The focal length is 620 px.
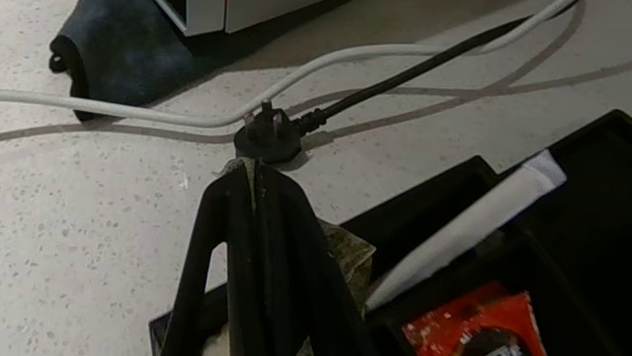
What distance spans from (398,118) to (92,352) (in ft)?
0.82

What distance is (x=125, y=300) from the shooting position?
1.005 ft

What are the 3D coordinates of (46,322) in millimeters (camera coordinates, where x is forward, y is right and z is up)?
(291, -136, -73)

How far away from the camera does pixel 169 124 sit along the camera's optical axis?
0.39m

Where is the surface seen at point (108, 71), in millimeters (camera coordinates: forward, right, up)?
(378, -131, 68)

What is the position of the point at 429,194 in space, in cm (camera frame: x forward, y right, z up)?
(28.2, 4.8, -0.8)

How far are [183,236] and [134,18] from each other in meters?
0.16

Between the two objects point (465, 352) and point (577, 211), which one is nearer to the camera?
point (465, 352)

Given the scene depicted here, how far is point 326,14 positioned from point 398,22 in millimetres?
54

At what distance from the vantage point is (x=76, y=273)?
311 millimetres

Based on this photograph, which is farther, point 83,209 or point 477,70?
point 477,70

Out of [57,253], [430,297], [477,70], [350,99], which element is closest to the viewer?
[430,297]

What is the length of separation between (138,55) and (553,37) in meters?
0.31

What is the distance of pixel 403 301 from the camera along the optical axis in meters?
0.26

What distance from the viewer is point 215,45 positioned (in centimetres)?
42.6

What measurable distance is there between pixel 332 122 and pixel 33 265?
210 mm

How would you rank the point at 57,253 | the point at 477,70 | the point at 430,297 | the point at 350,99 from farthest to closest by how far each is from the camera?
1. the point at 477,70
2. the point at 350,99
3. the point at 57,253
4. the point at 430,297

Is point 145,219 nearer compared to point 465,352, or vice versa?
point 465,352

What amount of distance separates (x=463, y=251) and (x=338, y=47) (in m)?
0.25

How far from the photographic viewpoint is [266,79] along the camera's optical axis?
17.10 inches

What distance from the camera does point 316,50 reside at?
18.12 inches

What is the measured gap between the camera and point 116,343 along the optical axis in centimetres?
29.2

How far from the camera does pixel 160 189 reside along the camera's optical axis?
35.5 cm
